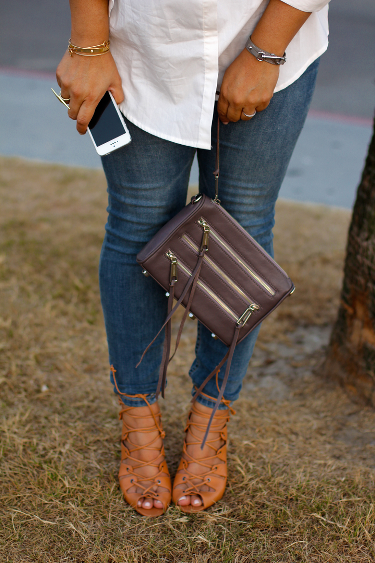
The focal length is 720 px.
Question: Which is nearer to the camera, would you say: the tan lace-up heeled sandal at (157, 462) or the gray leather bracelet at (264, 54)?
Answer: the gray leather bracelet

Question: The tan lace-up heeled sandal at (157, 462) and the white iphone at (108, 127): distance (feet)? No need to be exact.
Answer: 2 ft

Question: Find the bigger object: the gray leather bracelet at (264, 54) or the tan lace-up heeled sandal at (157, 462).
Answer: the tan lace-up heeled sandal

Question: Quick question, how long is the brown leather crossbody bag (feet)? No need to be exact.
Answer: 2 ft

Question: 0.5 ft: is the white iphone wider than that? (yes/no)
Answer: no

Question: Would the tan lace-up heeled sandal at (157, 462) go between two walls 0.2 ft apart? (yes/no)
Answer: no

